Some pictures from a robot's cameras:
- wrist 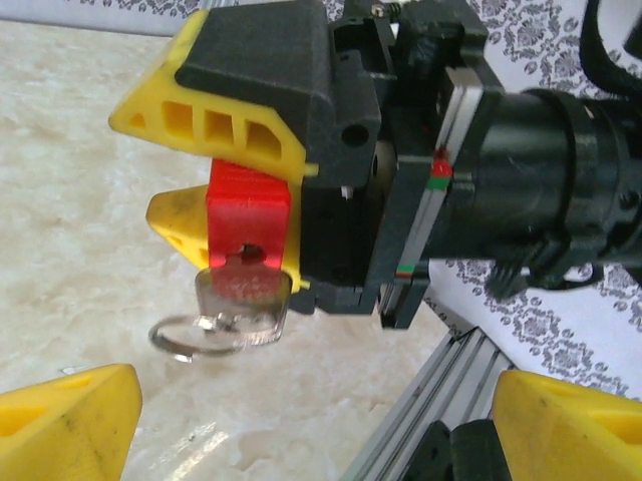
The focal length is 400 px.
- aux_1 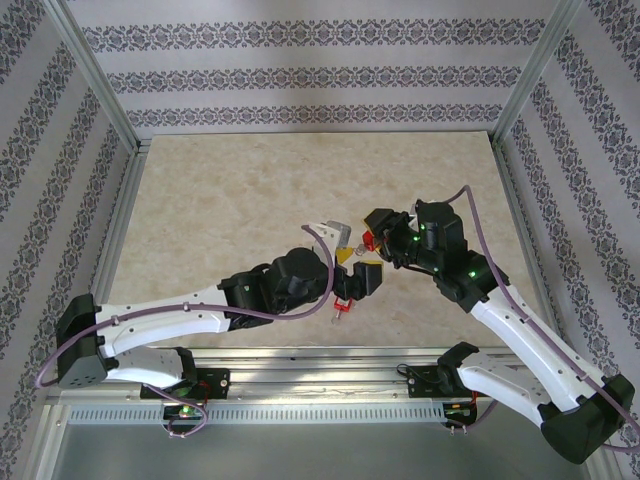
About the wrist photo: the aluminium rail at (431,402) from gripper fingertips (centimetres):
44.5
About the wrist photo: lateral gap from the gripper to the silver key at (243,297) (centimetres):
left: 1.8
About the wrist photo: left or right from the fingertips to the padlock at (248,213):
left
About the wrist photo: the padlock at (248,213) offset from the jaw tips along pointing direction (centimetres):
2.0
